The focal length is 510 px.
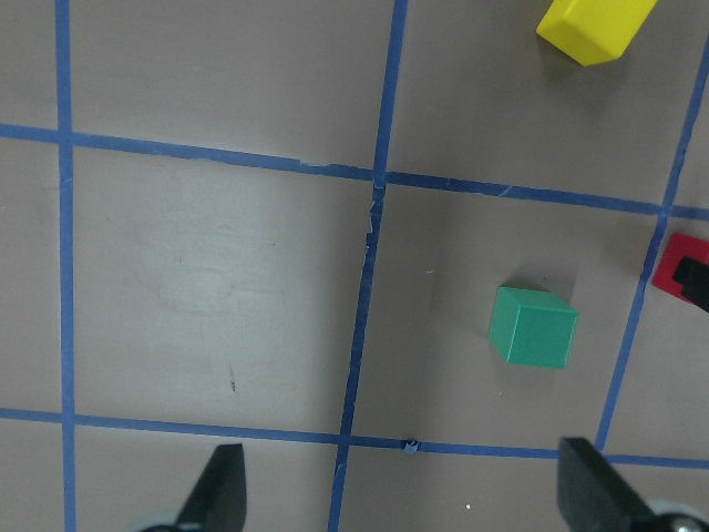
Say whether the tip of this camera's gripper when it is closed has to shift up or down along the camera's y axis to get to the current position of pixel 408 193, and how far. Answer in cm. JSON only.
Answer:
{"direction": "up", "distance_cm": 11.7}

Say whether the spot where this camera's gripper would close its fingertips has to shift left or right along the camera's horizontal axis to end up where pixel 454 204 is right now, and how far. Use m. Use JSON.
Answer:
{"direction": "right", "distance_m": 0.067}

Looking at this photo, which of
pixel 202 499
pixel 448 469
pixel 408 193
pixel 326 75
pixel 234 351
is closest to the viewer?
pixel 202 499

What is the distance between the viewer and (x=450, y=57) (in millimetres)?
388

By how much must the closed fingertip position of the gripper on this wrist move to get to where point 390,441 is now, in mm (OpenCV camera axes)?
(18, 102, 312)

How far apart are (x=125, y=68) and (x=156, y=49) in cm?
2.7

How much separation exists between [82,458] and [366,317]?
284 mm

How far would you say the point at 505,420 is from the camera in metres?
0.473

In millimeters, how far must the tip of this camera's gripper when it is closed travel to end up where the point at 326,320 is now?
280

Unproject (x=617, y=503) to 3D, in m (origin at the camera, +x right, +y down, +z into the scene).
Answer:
(0.056, 0.051, 0.111)

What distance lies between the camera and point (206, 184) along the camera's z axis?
1.319 ft

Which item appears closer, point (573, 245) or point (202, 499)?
point (202, 499)

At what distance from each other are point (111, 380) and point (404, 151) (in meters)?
0.314

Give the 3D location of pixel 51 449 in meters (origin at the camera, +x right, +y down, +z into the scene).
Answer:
(-0.271, 0.161, 0.454)

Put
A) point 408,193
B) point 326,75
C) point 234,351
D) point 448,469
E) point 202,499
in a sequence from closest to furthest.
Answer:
point 202,499 → point 326,75 → point 408,193 → point 234,351 → point 448,469

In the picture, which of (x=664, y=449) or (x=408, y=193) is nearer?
(x=408, y=193)

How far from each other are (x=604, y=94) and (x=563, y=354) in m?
0.206

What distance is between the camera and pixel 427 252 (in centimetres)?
42.7

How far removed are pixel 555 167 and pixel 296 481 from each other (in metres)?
0.359

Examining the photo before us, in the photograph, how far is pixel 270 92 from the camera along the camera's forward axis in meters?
0.387

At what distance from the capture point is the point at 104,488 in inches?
18.38

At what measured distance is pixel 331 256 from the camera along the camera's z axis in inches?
16.66

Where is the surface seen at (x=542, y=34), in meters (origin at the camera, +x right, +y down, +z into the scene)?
(0.138, -0.174, 0.383)

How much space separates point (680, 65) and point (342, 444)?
0.422 m

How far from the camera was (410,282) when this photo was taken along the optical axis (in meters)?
0.433

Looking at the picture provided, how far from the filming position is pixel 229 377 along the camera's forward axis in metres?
0.446
